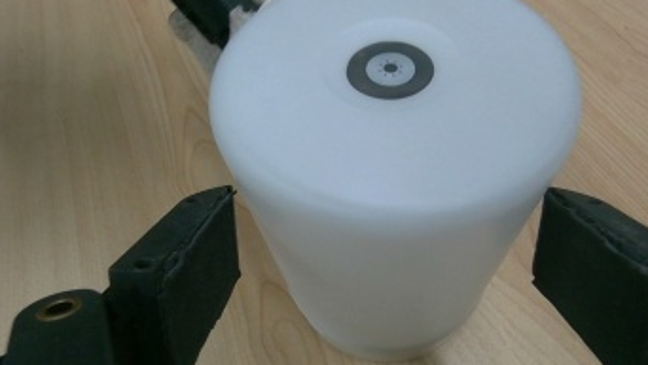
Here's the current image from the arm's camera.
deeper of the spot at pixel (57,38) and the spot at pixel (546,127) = spot at pixel (57,38)
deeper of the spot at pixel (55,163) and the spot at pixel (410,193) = spot at pixel (55,163)
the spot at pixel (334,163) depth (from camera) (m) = 0.069
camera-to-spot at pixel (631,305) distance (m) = 0.064
